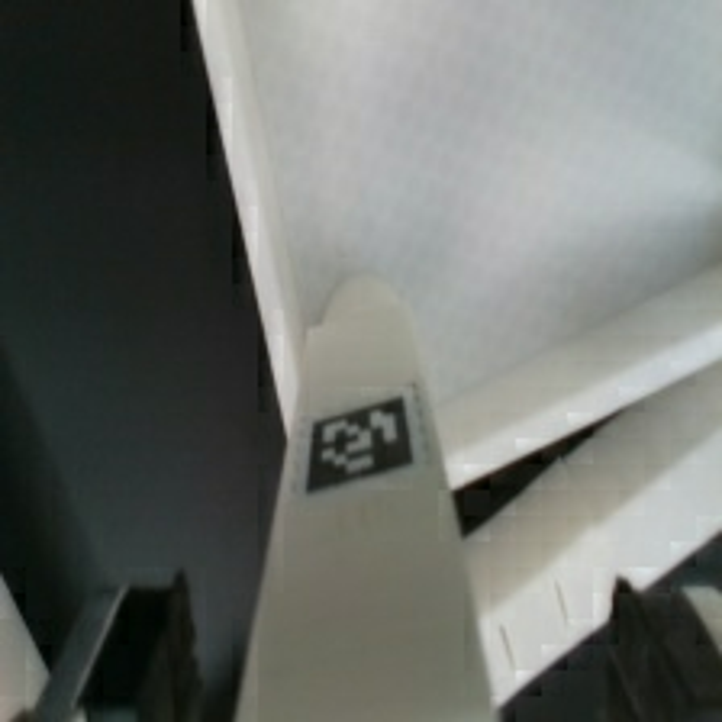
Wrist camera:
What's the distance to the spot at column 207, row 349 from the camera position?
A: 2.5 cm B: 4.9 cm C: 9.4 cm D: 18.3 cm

D

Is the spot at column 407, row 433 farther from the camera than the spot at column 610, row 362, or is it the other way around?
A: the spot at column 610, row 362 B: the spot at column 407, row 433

A

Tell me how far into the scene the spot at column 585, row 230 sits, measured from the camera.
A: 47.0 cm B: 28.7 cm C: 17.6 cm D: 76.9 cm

C

